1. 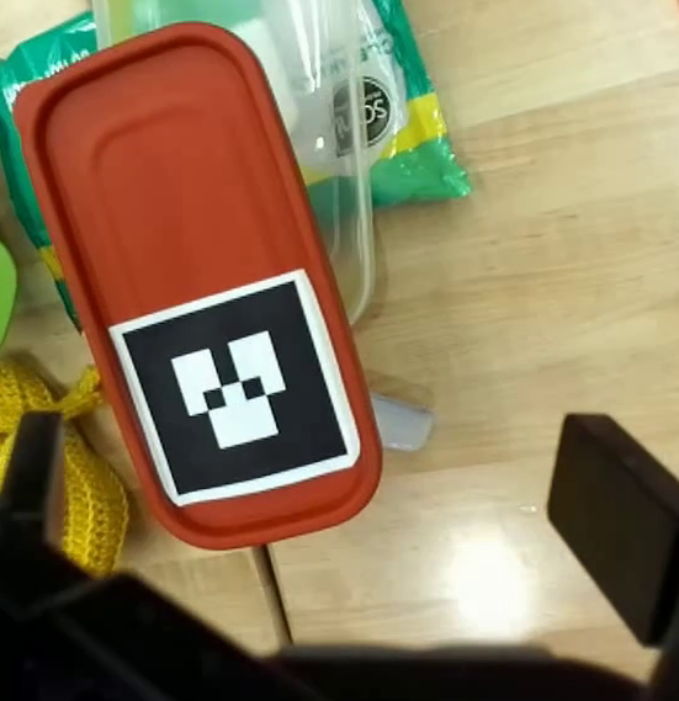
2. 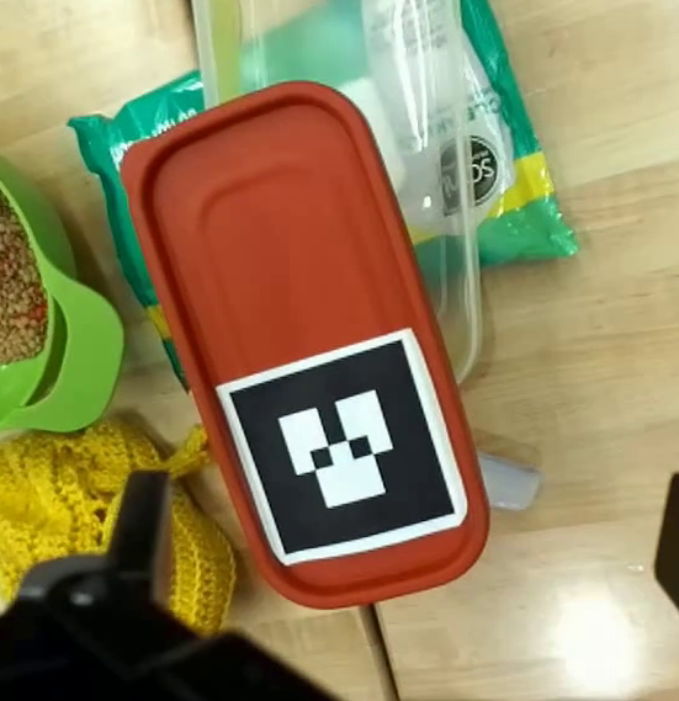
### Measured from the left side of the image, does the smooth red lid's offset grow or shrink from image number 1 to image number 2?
grow

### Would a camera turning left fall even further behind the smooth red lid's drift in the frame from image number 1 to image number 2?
yes

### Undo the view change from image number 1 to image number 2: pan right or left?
right

